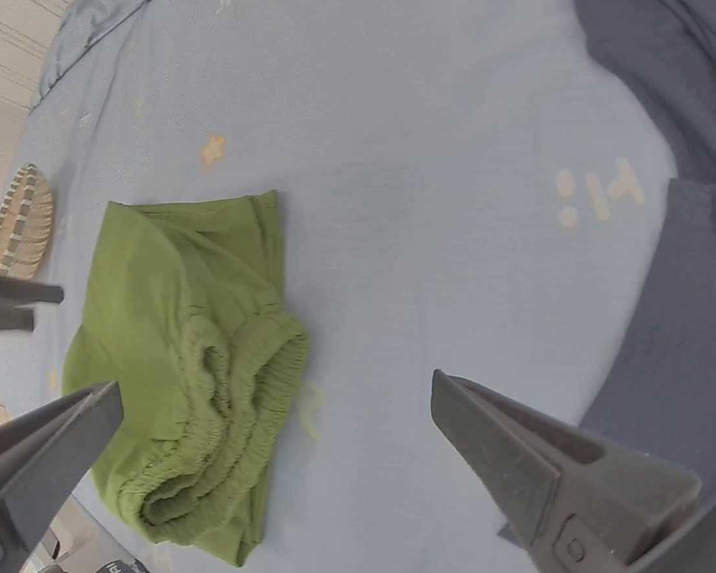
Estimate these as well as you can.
Estimate the camera's range to the spot at (291, 263). Reply in plain English.
The depth is 236 mm.
Estimate the camera's range to the spot at (150, 487). Reply in plain English.
The depth is 179 mm.
Estimate the camera's range to the spot at (303, 59). Reply in plain English.
The depth is 257 mm.
Estimate the camera's range to the spot at (443, 286). Reply in plain English.
The depth is 197 mm.
Estimate the camera's range to the spot at (175, 200). Reply in plain English.
The depth is 296 mm.
